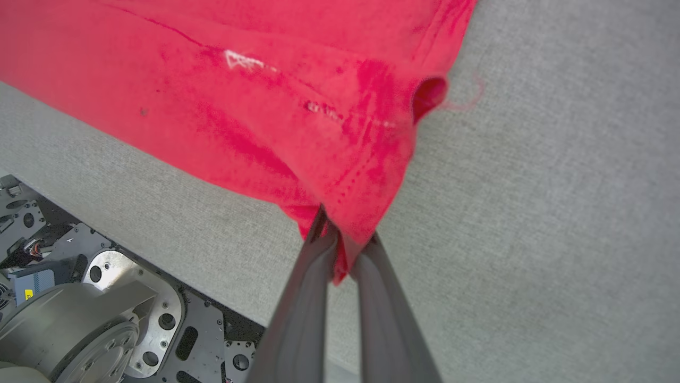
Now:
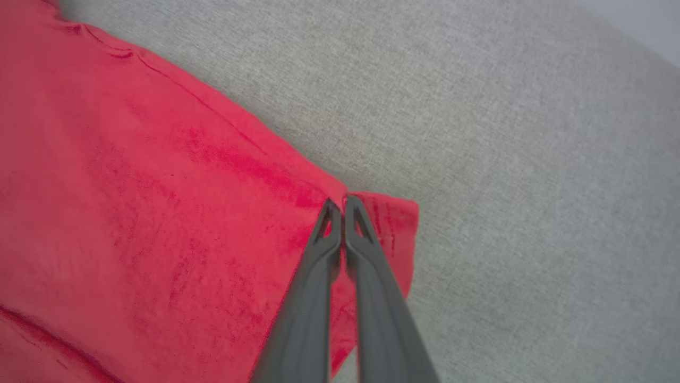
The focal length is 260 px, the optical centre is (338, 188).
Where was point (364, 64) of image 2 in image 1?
out of view
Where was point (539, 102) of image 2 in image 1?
out of view
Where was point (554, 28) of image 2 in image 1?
out of view
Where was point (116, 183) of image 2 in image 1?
out of view
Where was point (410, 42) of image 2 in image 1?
out of view
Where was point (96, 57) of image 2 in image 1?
out of view
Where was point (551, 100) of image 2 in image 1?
out of view
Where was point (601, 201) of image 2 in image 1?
out of view
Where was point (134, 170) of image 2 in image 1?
out of view
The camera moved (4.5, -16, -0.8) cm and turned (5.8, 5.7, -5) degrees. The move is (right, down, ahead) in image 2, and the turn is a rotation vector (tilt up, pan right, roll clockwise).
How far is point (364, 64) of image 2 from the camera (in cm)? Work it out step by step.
In image 1: out of view, so can't triangulate
Depth by eye: about 17.0 cm
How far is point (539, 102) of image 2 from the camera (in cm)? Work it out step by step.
In image 1: out of view, so can't triangulate
Depth by eye: about 17.4 cm
